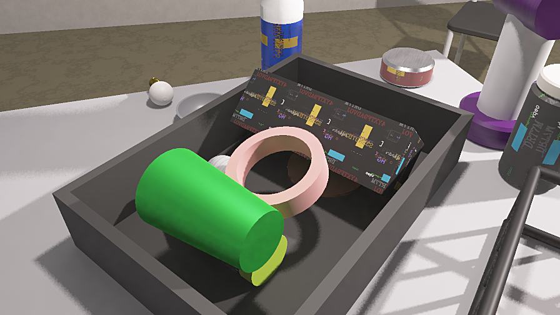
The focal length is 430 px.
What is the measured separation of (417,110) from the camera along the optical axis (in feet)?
1.780

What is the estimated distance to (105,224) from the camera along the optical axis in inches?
14.59

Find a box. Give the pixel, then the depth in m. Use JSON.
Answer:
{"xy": [338, 129], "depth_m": 0.462}

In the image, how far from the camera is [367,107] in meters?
0.588

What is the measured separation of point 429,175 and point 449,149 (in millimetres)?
52

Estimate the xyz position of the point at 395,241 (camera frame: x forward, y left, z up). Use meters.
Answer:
(0.435, -0.116, -0.084)

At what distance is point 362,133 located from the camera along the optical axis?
1.474ft

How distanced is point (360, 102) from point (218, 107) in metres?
0.197

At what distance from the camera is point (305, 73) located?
0.627 metres

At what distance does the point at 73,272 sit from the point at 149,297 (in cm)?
10.6

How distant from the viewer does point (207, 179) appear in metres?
0.347

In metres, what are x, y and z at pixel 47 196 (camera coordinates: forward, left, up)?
(0.503, 0.270, -0.045)

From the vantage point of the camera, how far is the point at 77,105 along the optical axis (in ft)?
2.148

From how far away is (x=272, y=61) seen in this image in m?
0.648

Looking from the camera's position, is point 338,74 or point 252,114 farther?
point 338,74

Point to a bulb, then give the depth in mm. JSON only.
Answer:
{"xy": [160, 92], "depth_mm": 632}

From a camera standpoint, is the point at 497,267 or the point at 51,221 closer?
the point at 497,267

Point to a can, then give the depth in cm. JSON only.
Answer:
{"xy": [407, 67], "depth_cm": 68.2}

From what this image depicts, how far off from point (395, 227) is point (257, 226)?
157 millimetres

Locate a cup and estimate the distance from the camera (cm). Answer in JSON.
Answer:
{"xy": [208, 210], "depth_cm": 32.8}

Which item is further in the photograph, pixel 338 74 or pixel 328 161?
pixel 338 74
